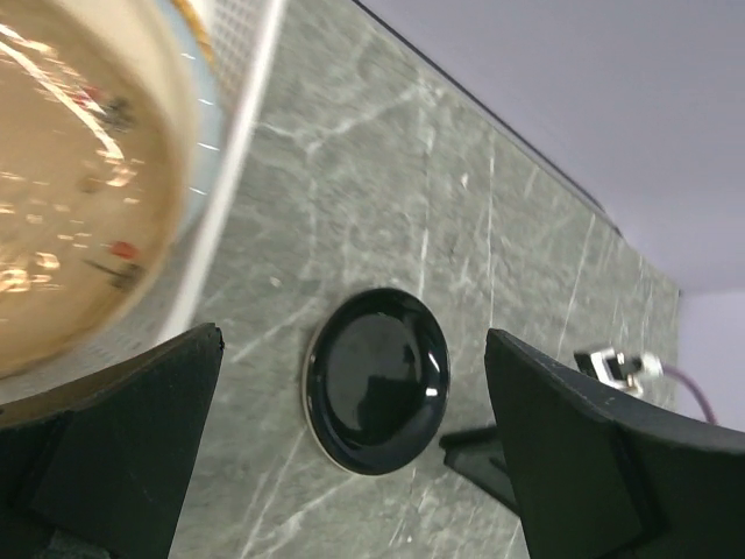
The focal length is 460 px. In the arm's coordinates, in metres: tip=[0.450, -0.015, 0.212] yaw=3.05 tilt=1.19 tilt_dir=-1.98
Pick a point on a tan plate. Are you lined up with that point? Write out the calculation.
Tan plate: at (91, 189)
Where the gripper would land if it went straight down: (179, 353)
Error right in the picture ≈ -0.071 m
Error up in the picture ≈ 0.062 m
Picture right, in the arm's axes = (cos(yaw), sin(yaw)) = (cos(3.05), sin(3.05)) = (-0.996, 0.091)
Picture up, in the arm's axes = (-sin(yaw), cos(yaw)) = (-0.091, -0.996)
Move = error right * picture right + error up * picture up = -0.071 * (-0.996, 0.091) + 0.062 * (-0.091, -0.996) = (0.065, -0.068) m
Target = tip + move = (0.450, -0.015) + (0.065, -0.068) = (0.515, -0.083) m
Length of the move = sqrt(0.065^2 + (-0.068)^2) = 0.094 m
Lined up (within 0.02 m)? 0.094 >= 0.02, so no
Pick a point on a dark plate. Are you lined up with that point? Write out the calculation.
Dark plate: at (376, 379)
Where the gripper would land if it went straight down: (179, 353)
Error right in the picture ≈ 0.159 m
Error up in the picture ≈ -0.016 m
Picture right, in the arm's axes = (cos(yaw), sin(yaw)) = (cos(3.05), sin(3.05)) = (-0.996, 0.091)
Picture up, in the arm's axes = (-sin(yaw), cos(yaw)) = (-0.091, -0.996)
Move = error right * picture right + error up * picture up = 0.159 * (-0.996, 0.091) + (-0.016) * (-0.091, -0.996) = (-0.157, 0.030) m
Target = tip + move = (0.450, -0.015) + (-0.157, 0.030) = (0.293, 0.015) m
Length of the move = sqrt((-0.157)^2 + 0.030^2) = 0.160 m
Lined up (within 0.02 m)? 0.160 >= 0.02, so no
